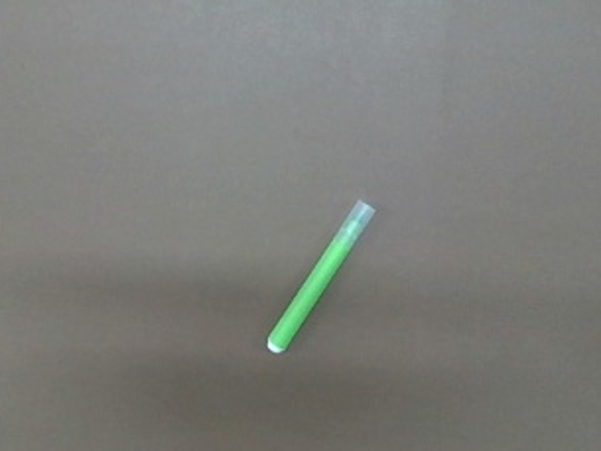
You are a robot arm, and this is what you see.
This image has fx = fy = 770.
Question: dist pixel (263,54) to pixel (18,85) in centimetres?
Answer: 18.5 centimetres

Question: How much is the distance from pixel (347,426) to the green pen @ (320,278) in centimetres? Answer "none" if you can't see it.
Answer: 12.1 centimetres

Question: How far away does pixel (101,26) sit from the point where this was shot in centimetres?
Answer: 55.0 centimetres

